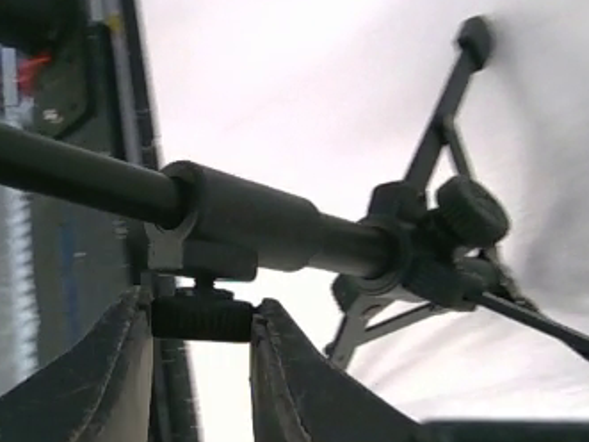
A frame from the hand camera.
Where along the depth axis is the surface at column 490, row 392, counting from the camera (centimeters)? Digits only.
25.8
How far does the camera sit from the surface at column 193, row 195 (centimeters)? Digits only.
13.3
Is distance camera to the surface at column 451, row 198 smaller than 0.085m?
no
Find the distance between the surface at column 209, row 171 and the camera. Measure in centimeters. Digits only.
13.6
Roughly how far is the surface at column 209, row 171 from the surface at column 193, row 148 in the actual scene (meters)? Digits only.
0.258
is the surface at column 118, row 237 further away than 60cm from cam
no
